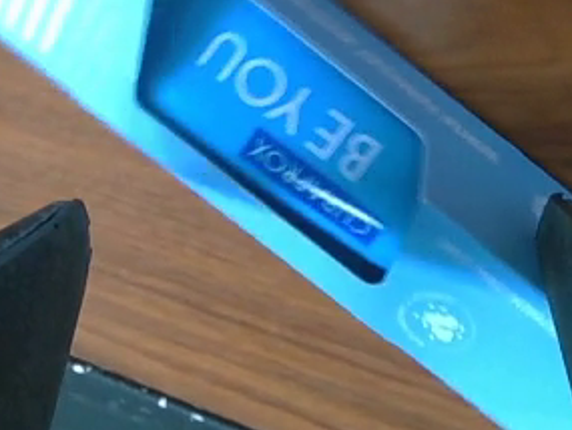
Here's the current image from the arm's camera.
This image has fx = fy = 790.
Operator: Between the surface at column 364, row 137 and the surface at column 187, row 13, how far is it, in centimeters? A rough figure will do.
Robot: about 4 cm
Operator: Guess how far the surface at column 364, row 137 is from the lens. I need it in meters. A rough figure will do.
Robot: about 0.15 m
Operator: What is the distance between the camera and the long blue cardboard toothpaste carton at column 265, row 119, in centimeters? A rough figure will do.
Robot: about 15 cm
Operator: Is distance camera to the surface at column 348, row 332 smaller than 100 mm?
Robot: no
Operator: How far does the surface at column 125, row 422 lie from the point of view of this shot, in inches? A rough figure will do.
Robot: about 12 in
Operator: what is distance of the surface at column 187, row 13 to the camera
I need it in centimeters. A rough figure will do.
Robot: about 15 cm
